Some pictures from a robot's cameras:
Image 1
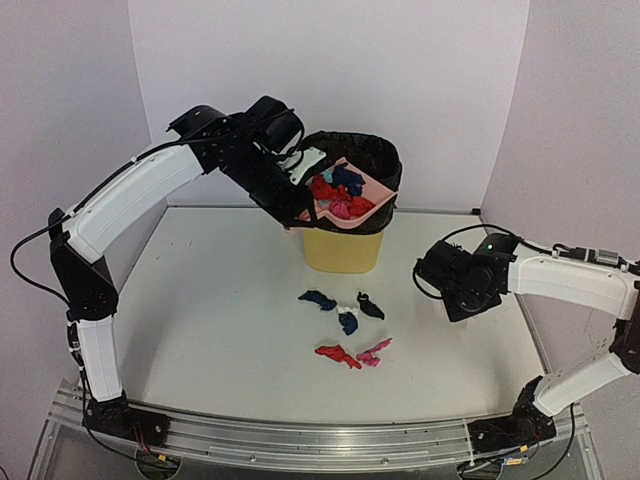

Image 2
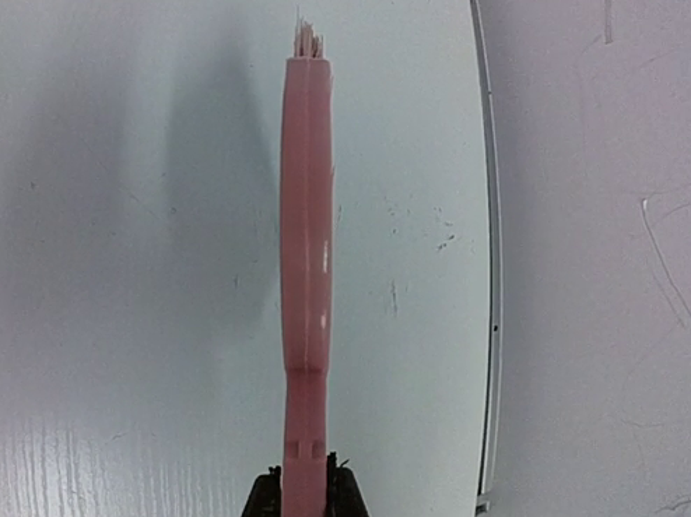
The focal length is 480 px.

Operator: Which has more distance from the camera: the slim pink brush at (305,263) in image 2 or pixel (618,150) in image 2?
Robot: Pixel (618,150) in image 2.
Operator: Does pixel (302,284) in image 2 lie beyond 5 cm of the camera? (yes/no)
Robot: Yes.
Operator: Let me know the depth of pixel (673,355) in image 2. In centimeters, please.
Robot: 25.7 cm.
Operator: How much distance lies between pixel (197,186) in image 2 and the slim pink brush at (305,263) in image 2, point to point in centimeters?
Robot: 15.9 cm.
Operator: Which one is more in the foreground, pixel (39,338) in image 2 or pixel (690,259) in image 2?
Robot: Pixel (39,338) in image 2.
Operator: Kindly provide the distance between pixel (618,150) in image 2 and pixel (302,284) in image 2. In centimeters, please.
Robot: 29.8 cm.
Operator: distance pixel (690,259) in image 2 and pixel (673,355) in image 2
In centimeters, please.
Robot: 6.2 cm.
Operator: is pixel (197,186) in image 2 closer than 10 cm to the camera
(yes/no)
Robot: No.
